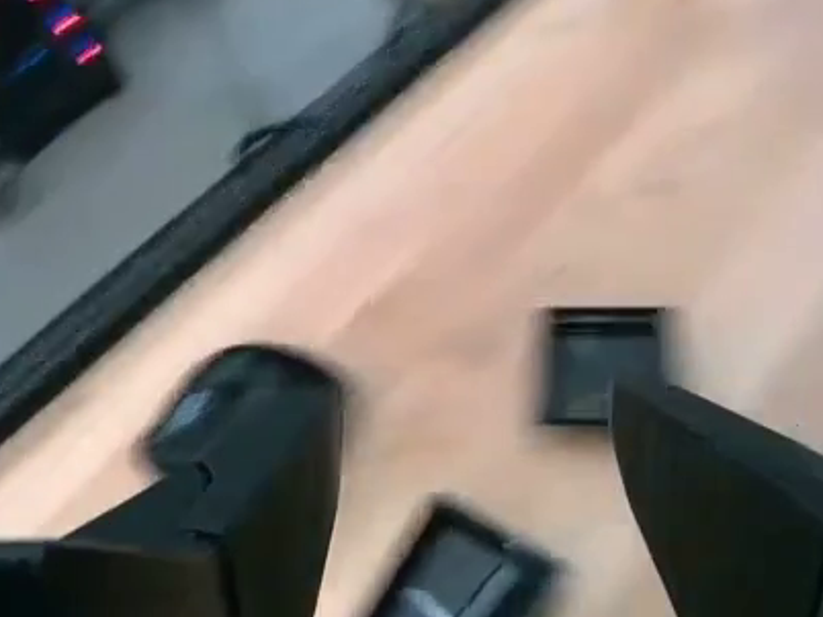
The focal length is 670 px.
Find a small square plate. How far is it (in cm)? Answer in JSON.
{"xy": [600, 339], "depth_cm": 32.6}
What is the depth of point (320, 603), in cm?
28.8
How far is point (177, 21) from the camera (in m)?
2.651
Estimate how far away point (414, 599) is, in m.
0.276
